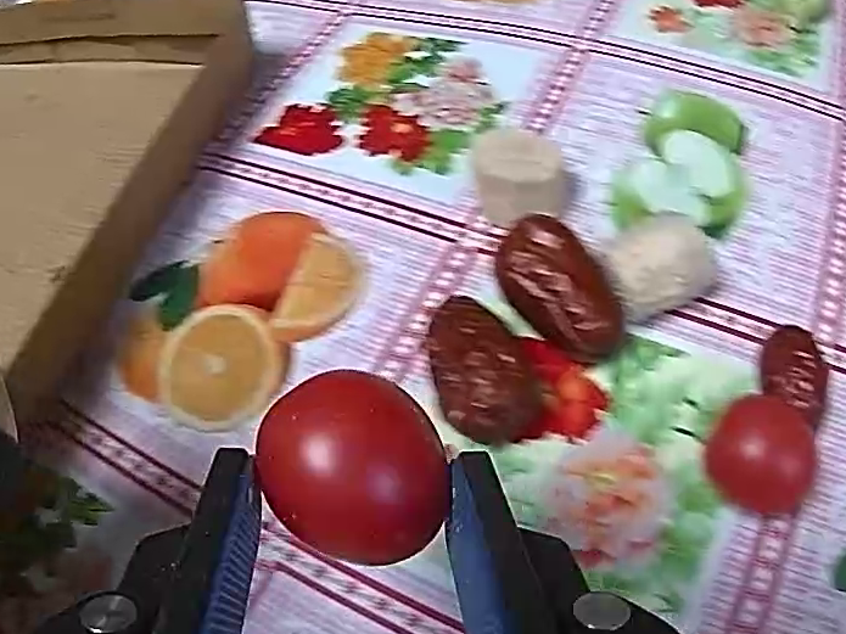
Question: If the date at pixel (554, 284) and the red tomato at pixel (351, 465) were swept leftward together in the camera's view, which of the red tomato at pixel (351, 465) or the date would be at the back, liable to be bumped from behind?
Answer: the date

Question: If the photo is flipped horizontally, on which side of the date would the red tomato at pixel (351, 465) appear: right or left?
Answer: right

